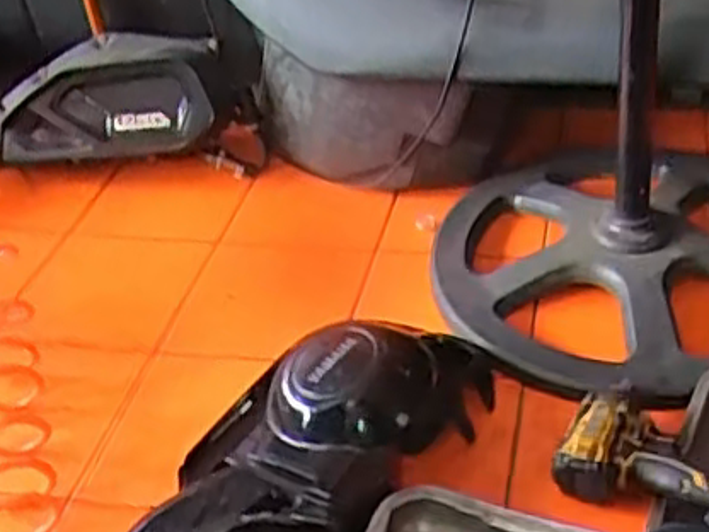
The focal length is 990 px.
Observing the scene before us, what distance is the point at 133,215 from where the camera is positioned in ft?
4.828

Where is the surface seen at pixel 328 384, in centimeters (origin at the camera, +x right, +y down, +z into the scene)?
(-2.3, 10.5, 88.4)

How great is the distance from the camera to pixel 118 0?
1.611 metres

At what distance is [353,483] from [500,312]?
0.328 meters

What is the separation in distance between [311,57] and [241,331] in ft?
1.150

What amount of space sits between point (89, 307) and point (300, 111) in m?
0.383

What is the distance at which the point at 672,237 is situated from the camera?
1.069 m

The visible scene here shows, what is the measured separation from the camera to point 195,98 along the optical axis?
135.2 cm

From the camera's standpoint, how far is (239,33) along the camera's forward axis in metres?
1.551

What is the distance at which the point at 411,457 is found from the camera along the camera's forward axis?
0.884 meters

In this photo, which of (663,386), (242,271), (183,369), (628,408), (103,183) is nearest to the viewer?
(628,408)

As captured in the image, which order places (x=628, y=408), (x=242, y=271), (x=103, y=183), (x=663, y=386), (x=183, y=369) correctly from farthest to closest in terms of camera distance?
1. (x=103, y=183)
2. (x=242, y=271)
3. (x=183, y=369)
4. (x=663, y=386)
5. (x=628, y=408)

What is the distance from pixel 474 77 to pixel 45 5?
91.6 centimetres

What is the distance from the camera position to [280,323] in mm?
1232

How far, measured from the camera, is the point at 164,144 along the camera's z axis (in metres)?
1.363

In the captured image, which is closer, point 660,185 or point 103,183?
point 660,185

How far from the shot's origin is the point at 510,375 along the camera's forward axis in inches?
39.48

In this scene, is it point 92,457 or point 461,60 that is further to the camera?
point 461,60

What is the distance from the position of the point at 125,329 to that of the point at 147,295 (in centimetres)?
4.8

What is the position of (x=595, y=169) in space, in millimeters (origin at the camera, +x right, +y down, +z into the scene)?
(312, -125, 1253)

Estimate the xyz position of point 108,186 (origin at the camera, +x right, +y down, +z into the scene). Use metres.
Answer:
(-0.345, -0.112, 1.440)

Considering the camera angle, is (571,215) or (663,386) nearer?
(663,386)

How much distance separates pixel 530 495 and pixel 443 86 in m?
0.514
